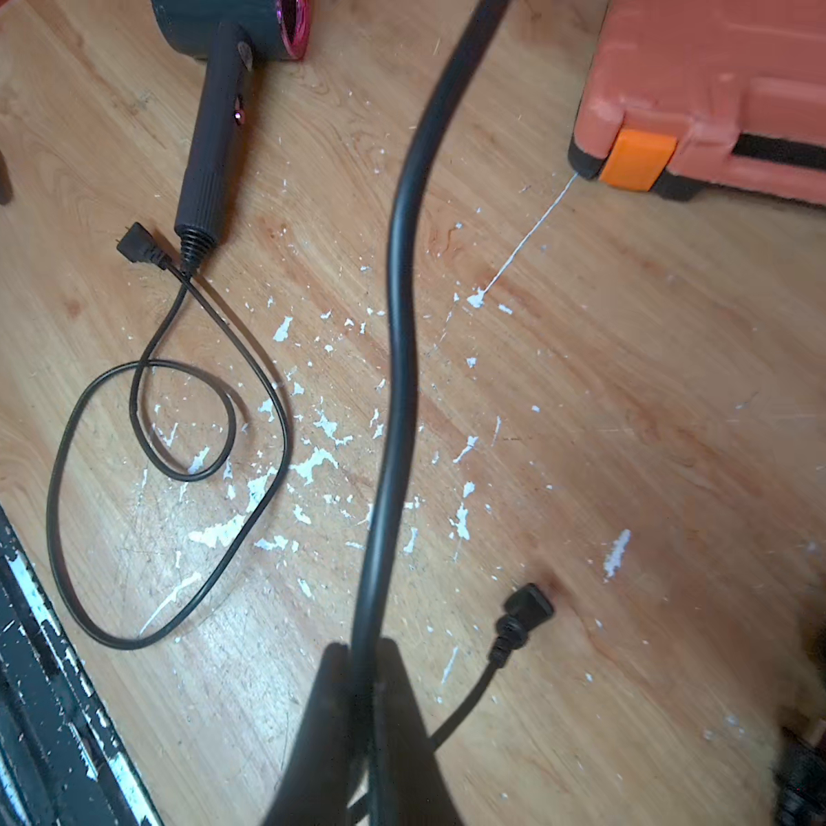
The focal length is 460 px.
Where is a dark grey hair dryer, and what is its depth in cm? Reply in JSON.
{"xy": [231, 32], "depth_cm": 36.1}
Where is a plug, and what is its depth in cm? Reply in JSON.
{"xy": [529, 609], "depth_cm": 26.3}
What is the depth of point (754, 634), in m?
0.255
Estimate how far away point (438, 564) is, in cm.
28.5
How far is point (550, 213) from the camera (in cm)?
33.7
